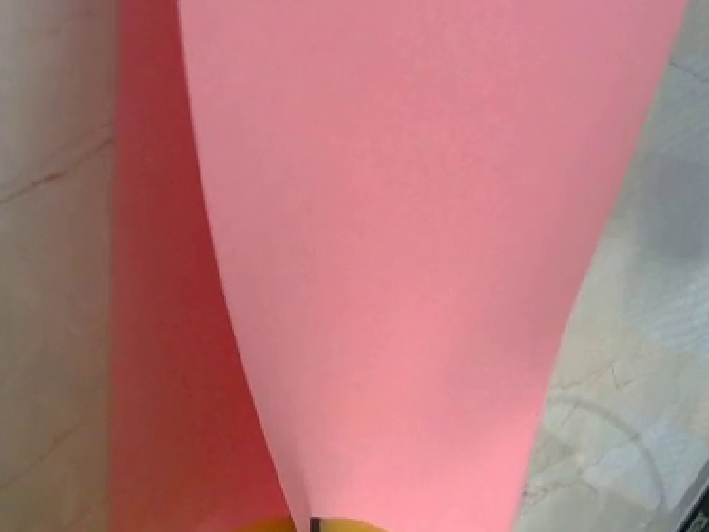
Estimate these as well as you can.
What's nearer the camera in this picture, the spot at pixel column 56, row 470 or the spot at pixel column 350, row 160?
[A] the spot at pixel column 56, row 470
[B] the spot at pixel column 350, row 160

A

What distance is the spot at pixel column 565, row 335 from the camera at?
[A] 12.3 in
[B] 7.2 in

B

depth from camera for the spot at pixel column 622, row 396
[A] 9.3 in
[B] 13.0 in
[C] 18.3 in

A

